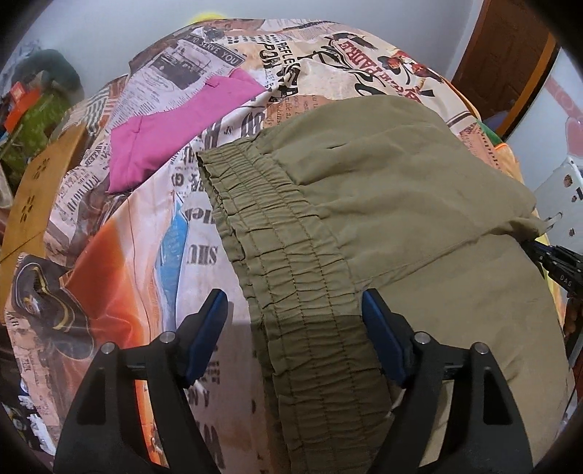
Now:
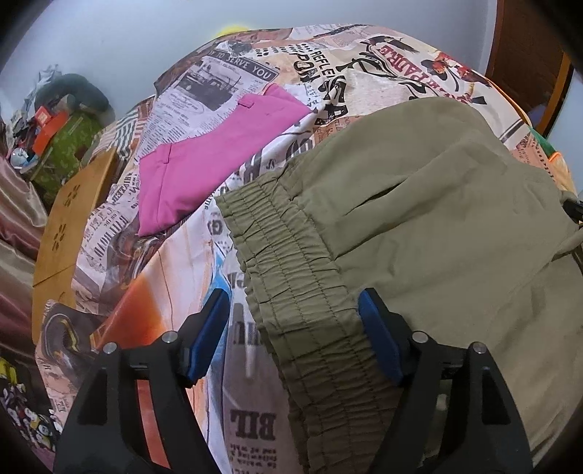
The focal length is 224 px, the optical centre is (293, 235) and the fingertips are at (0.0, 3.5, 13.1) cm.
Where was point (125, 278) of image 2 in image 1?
[93, 231]
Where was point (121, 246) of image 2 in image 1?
[92, 201]
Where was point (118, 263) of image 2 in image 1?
[88, 216]
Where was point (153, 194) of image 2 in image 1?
[123, 157]
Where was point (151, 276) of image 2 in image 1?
[119, 222]
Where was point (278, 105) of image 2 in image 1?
[240, 85]
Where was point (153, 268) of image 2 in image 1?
[121, 215]
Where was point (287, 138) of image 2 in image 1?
[243, 110]
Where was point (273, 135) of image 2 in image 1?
[232, 108]
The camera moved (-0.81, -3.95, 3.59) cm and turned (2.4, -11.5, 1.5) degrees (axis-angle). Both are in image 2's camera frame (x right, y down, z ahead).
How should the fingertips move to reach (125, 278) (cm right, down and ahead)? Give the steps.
Match in image 1: (93, 231)
Lens distortion: too large to triangulate
Estimated depth ≈ 20.0 cm
Right of the camera ≈ -19.2 cm
Down from the camera ≈ 5.0 cm
From the fingertips = (right, down, depth) - fingertips = (-19.2, 5.0, 20.0) - (0.0, 3.5, 13.1) = (-19.2, 1.5, 6.9) cm
Would closing now pinch that exact spot? no
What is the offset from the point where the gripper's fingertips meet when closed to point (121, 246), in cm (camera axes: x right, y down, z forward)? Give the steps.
Match in image 1: (92, 201)
Lens distortion: too large to triangulate
Estimated depth ≈ 20.4 cm
Right of the camera ≈ -19.9 cm
Down from the camera ≈ 1.3 cm
From the fingertips = (right, down, depth) - fingertips = (-19.9, 1.3, 20.4) - (0.0, 3.5, 13.1) = (-19.9, -2.2, 7.3) cm
Would closing now pinch that exact spot? no
